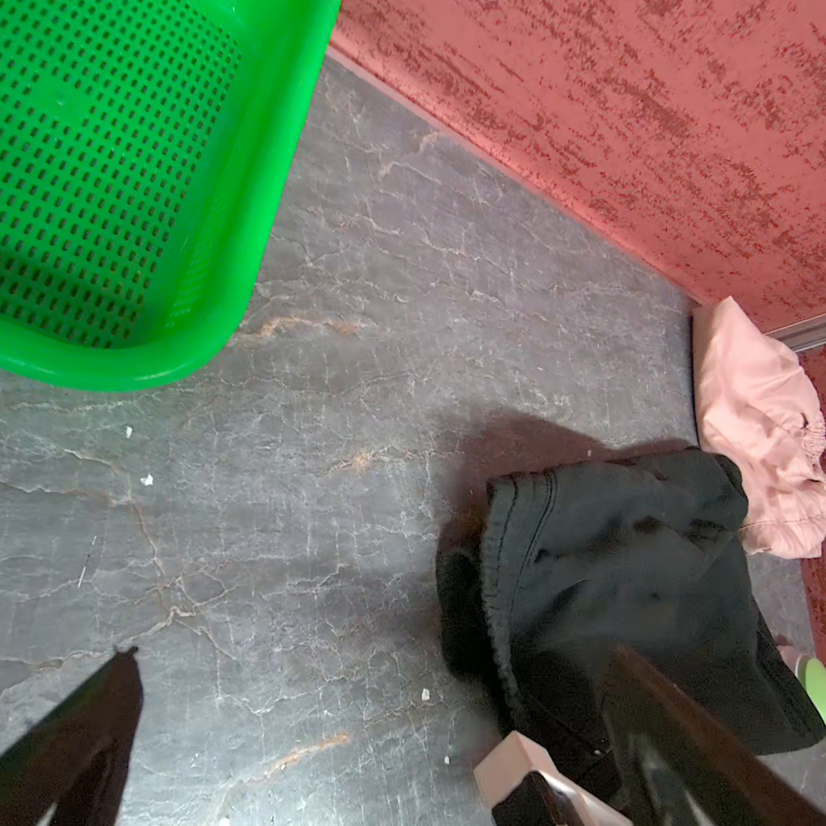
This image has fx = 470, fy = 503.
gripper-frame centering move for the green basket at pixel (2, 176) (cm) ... 21 to the left and 8 up
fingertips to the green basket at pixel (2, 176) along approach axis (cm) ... 24
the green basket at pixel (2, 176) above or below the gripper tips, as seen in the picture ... above
